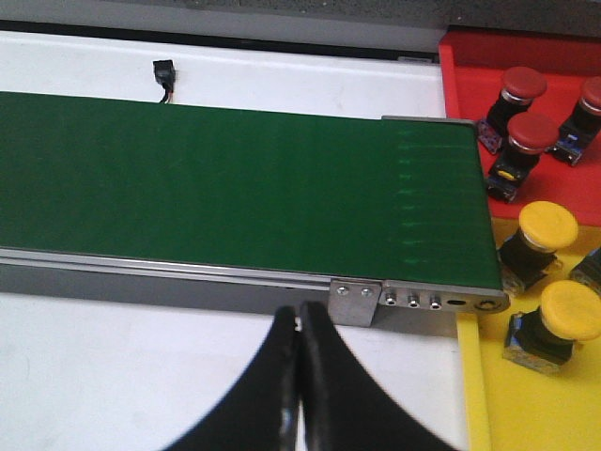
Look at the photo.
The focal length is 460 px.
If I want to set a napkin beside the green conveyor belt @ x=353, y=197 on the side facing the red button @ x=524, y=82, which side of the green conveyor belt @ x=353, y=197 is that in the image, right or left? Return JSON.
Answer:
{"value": "right"}
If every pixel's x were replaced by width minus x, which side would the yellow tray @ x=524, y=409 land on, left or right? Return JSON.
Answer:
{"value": "left"}
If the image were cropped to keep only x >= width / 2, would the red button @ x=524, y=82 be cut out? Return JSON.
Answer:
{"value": "no"}
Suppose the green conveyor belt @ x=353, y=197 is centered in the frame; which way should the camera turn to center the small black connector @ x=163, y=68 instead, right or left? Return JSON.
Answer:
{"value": "left"}
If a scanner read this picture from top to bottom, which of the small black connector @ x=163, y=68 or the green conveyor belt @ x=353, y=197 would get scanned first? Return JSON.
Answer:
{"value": "the small black connector"}
